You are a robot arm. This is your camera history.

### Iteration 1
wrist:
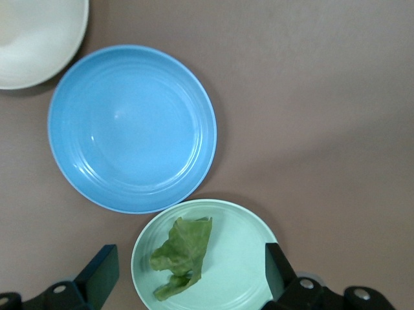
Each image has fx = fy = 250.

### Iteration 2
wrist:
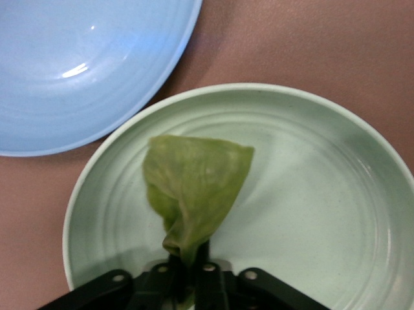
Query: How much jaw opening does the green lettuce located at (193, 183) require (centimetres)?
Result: 4.9
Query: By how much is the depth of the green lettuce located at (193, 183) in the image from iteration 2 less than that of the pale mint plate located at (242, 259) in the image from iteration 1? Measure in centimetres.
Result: 21.7
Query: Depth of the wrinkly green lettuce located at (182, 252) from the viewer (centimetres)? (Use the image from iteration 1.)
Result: 31.7
